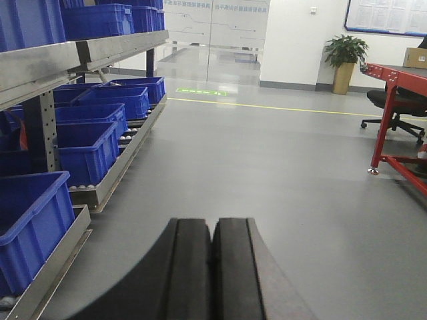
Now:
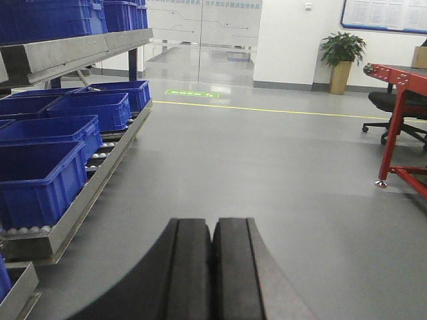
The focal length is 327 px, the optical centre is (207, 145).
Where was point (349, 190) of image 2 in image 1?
[344, 176]
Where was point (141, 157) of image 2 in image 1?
[156, 145]
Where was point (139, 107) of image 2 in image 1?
[156, 100]
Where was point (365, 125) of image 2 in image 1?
[363, 122]
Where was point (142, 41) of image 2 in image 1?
[160, 41]
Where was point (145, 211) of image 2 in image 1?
[163, 187]
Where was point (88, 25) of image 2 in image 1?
[121, 26]
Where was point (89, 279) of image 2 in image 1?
[119, 235]
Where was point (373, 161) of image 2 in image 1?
[369, 152]
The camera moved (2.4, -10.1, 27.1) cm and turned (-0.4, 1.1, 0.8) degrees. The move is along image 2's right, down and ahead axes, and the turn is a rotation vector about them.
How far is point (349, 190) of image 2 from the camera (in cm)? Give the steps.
In image 1: (344, 176)
Lens distortion: small
Corrected for the turn = (344, 176) rotated by (0.4, -1.1, -0.8) degrees = (337, 172)
Disparity in y = 172 - 190 = -18 px
Pixels from centre = 172 - 145 = 27 px
Depth = (focal length * move down - pixels from centre * move ahead) / disparity = (327 * (-10.1) - 27 * 27.1) / (-18) = (-3302.7 - 731.7) / (-18) = -4034.4 / (-18) = 224.1 cm
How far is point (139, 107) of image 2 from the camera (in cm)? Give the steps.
In image 1: (156, 100)
Lens distortion: small
Corrected for the turn = (156, 100) rotated by (0.4, -1.1, -0.8) degrees = (149, 98)
Disparity in x = 149 - 139 = 10 px
Pixels from centre = 149 - 207 = -58 px
Depth = (focal length * move right - pixels from centre * move ahead) / disparity = (327 * 2.4 - (-58) * 27.1) / 10 = (784.8 - (-1571.8)) / 10 = 2356.6 / 10 = 235.7 cm
